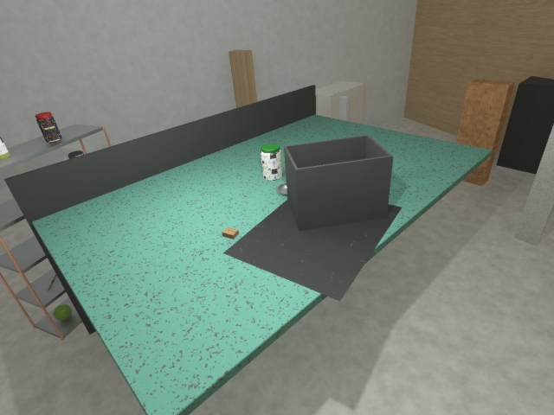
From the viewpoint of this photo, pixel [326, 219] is 1099 millimeters away.
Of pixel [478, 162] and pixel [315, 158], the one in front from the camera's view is pixel [315, 158].
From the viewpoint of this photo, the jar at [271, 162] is 1384 millimeters away.
